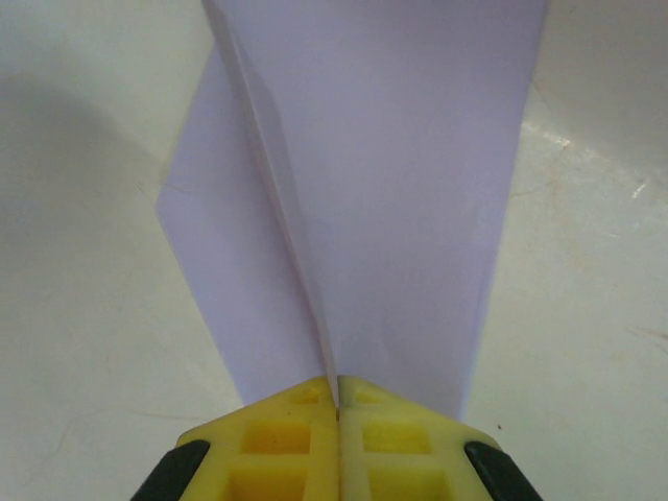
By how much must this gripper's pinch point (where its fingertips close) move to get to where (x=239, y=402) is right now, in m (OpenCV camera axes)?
(-0.025, 0.005, 0.011)

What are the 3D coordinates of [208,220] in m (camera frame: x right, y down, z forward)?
(-0.036, -0.009, 0.120)

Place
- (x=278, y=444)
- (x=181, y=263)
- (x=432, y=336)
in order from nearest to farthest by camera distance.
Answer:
(x=278, y=444) < (x=432, y=336) < (x=181, y=263)

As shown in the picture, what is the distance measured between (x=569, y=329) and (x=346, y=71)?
88 millimetres

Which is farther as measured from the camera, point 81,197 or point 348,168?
point 81,197

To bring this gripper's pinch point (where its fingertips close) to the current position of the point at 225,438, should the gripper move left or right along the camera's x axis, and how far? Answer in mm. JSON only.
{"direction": "left", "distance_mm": 18}

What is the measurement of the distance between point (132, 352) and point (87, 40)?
121mm

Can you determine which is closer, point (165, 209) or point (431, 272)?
point (431, 272)

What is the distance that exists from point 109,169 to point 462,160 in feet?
0.369

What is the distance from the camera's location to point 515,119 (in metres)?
0.100

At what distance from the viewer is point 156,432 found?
110 millimetres

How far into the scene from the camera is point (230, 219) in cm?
11.8

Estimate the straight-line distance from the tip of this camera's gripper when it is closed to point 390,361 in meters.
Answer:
0.015

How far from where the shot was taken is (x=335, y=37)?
0.121 metres

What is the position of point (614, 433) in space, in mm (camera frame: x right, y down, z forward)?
(56, 36, 81)

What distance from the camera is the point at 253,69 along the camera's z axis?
0.127 m

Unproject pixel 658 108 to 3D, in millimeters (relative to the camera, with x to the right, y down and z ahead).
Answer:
(73, -32, 91)

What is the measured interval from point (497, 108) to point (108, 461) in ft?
0.460

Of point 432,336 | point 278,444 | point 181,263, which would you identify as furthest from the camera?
point 181,263

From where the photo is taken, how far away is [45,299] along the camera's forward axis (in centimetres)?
13.2

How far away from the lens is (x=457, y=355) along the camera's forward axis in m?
0.092

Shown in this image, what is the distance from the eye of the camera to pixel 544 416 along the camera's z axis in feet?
0.278

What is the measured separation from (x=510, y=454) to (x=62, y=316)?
13.2 cm

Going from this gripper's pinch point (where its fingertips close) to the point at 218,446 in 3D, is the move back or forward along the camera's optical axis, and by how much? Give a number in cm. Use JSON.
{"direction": "back", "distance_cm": 3.1}

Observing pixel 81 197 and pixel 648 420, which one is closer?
pixel 648 420

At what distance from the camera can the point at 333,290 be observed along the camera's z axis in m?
0.104
